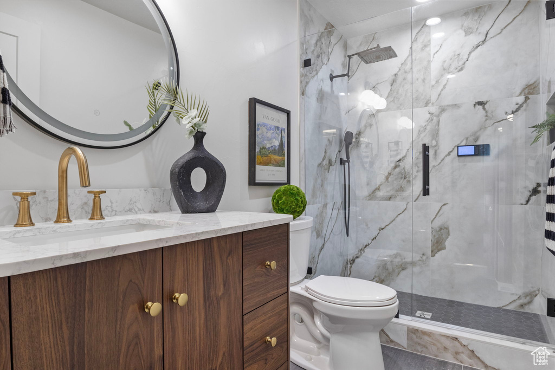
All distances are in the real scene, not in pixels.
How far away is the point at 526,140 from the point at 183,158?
6.76 feet

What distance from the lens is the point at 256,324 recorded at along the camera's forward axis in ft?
3.24

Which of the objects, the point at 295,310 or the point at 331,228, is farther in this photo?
the point at 331,228

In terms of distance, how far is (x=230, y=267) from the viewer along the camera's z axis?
89 cm

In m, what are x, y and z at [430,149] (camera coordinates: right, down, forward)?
(1.10, -0.26, 2.27)

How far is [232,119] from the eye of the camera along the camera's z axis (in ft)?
5.74

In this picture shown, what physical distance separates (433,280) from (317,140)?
1320 mm

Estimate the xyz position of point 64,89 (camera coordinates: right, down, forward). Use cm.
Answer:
(-69, -31, 103)

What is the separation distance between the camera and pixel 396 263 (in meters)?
2.29

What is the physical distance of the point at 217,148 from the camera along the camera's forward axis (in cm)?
164

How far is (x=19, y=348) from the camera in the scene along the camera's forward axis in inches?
19.4

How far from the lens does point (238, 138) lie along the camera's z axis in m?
1.80

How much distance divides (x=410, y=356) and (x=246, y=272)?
5.03 ft

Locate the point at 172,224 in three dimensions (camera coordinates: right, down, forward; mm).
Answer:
(-338, 127, 1018)

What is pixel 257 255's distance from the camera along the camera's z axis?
39.1 inches

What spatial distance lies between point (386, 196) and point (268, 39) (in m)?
1.38

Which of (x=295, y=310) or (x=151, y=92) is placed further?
(x=295, y=310)

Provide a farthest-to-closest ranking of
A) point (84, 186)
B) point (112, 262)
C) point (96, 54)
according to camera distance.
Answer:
point (96, 54) > point (84, 186) > point (112, 262)

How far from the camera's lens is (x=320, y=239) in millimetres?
2355

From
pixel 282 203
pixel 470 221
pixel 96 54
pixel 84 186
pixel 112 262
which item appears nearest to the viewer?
pixel 112 262

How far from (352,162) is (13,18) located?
79.0 inches

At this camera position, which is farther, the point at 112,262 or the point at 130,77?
the point at 130,77

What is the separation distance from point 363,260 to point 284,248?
1421mm
